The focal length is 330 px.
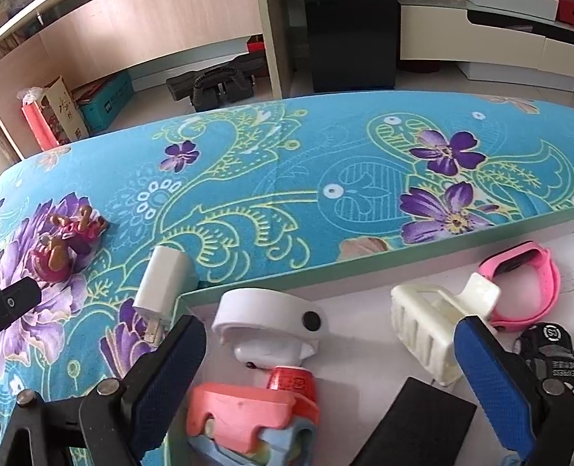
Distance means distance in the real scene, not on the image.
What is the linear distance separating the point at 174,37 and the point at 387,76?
0.914 metres

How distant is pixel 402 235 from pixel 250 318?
0.402 ft

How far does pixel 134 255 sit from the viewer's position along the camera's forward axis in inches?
9.59

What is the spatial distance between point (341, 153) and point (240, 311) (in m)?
0.171

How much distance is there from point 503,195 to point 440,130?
8.9 cm

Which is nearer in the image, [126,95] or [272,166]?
[272,166]

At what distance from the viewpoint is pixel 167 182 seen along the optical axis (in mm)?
285

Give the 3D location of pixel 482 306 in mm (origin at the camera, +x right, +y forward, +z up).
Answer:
(97, 140, -38)

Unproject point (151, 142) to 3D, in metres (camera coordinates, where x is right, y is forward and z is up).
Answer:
(-0.155, 0.334, 0.100)

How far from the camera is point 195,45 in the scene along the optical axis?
3.958 feet

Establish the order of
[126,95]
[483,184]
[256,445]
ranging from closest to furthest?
[256,445], [483,184], [126,95]

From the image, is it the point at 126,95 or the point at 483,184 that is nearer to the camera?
the point at 483,184

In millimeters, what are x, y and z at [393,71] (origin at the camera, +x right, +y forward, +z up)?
(390, 1079, 618)

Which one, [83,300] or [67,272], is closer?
[83,300]

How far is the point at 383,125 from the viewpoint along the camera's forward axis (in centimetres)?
28.0

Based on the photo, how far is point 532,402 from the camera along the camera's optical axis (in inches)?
2.13

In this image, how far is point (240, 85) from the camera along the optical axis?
3.376ft

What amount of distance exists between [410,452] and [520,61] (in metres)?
1.479

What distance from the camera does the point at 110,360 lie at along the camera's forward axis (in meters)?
0.193

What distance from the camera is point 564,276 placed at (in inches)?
6.34

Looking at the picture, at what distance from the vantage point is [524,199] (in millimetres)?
208

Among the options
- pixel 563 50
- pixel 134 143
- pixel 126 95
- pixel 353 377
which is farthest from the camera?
pixel 126 95

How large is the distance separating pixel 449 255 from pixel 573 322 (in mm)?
100
